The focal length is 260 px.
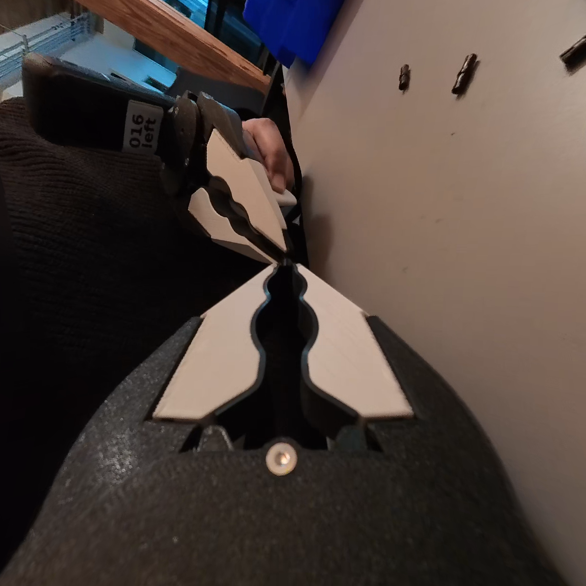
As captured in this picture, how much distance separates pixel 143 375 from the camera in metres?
0.073

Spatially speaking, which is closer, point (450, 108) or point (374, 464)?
point (374, 464)

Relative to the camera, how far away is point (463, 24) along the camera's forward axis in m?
0.143

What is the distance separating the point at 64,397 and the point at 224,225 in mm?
147

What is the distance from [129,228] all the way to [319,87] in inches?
10.93

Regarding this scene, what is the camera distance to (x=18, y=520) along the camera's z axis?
0.440ft

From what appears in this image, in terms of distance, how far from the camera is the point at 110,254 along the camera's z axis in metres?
0.204

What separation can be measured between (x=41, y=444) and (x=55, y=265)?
113 mm

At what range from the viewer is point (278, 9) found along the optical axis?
0.316 m

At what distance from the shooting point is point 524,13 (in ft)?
0.377

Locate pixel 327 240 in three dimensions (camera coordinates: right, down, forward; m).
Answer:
(0.026, -0.040, 0.206)

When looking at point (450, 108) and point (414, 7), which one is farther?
point (414, 7)

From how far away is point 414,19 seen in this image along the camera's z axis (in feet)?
0.606

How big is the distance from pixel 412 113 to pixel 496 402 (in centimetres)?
16.1

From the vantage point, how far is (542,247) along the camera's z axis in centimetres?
8.7

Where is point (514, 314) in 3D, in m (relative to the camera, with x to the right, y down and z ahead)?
(0.073, 0.007, 0.088)

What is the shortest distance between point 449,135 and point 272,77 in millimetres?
978

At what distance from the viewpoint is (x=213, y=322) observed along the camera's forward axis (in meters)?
0.093

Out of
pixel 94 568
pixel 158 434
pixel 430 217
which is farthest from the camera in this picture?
pixel 430 217

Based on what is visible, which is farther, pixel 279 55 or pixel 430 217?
pixel 279 55

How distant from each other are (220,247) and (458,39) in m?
0.212

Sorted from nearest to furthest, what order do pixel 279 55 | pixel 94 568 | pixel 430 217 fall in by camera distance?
1. pixel 94 568
2. pixel 430 217
3. pixel 279 55

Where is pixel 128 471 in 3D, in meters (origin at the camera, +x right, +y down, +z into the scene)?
(-0.034, 0.036, 0.053)
